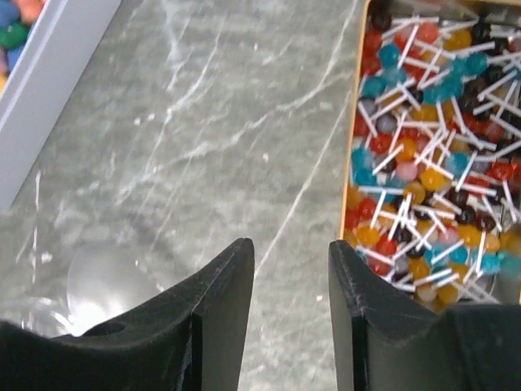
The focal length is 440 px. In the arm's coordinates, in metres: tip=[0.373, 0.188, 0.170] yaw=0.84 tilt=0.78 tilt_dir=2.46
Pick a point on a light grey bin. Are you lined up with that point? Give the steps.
Light grey bin: at (81, 6)
Where the gripper would land, going straight down: (313, 199)
Error right in the image: about -0.136 m
Error up in the image: about 0.120 m
Image right, in the arm's axes = (cos(yaw), sin(yaw)) = (cos(0.84), sin(0.84)) = (0.667, 0.745)
Image up, in the arm's axes = (-sin(yaw), cos(yaw)) = (-0.745, 0.667)
Move = error right * image right + error up * image up = -0.136 * (0.667, 0.745) + 0.120 * (-0.745, 0.667) = (-0.180, -0.021) m
Goal = tip + move = (0.373, 0.188) + (-0.180, -0.021) = (0.193, 0.167) m
Length of the move = sqrt((-0.180)^2 + (-0.021)^2) = 0.181 m
Lined up (within 0.02 m)? 0.181 >= 0.02, so no
